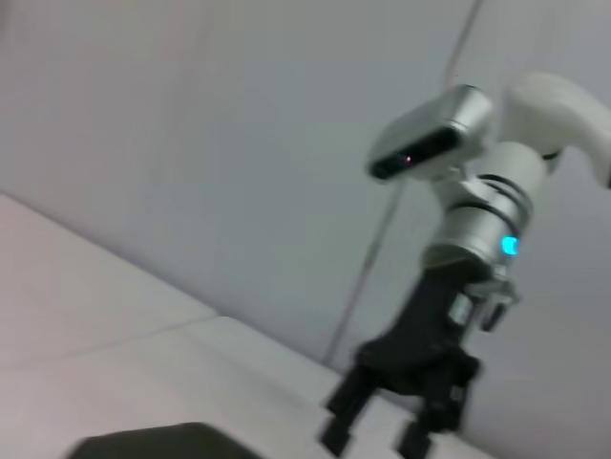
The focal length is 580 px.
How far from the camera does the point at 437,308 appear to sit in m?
0.44

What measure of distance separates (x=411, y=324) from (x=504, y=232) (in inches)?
4.92

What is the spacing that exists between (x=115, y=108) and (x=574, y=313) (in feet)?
2.40

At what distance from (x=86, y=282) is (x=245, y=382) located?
261 mm

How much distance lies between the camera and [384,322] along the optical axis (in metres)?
0.81

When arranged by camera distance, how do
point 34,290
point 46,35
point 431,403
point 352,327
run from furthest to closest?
1. point 46,35
2. point 352,327
3. point 34,290
4. point 431,403

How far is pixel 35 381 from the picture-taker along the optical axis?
498 millimetres

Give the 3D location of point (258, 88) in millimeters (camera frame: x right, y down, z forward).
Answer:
(-60, -213, 863)

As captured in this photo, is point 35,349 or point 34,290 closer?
point 35,349

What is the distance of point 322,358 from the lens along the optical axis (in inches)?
32.65

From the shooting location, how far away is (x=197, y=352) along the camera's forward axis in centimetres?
69.1

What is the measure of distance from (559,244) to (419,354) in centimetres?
41.3

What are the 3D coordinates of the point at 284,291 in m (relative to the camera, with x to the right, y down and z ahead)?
(-0.020, 0.086, 0.852)

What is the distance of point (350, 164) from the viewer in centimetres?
82.0

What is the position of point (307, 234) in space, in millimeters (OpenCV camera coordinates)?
(13, 3, 840)

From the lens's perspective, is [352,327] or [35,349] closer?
[35,349]

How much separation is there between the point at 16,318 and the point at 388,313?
0.46 metres

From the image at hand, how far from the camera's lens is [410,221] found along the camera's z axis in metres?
0.80

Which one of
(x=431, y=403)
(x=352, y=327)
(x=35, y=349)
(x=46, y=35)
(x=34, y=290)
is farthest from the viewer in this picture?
(x=46, y=35)

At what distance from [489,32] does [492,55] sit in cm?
3.0

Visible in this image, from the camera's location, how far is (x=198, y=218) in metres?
0.90

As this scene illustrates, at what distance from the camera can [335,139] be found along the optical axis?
32.55 inches
